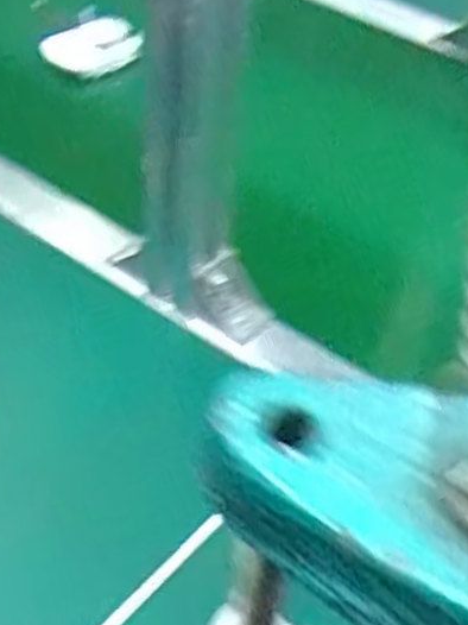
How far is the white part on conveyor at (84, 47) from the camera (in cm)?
77.5
